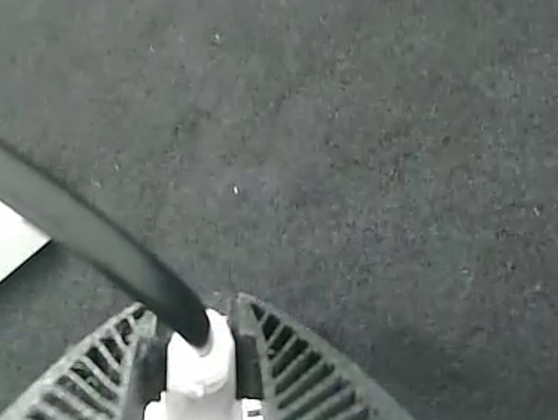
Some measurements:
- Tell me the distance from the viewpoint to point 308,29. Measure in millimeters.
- 205 mm
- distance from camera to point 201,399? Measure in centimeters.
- 11.6 cm
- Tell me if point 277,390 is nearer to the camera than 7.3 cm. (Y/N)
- N
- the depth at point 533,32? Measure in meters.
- 0.192 m
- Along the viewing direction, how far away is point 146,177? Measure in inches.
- 7.7 in
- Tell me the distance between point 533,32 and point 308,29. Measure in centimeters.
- 6.3 cm
